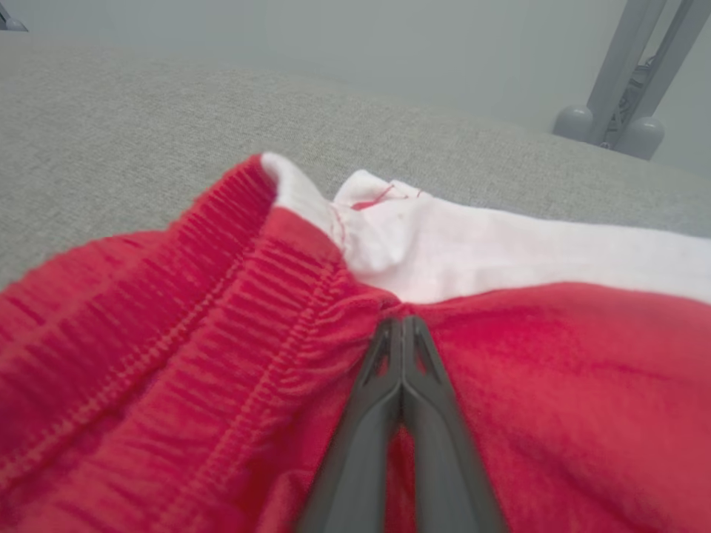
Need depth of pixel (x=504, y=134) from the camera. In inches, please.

Depth: 7.1 inches.

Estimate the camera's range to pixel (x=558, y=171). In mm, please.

160 millimetres, roughly.

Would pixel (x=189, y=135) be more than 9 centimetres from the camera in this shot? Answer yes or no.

Yes

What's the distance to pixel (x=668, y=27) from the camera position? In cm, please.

Somewhere near 28.8 centimetres.

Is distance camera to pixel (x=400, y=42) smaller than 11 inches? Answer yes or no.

No

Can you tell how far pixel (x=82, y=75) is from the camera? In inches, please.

Approximately 9.6 inches.

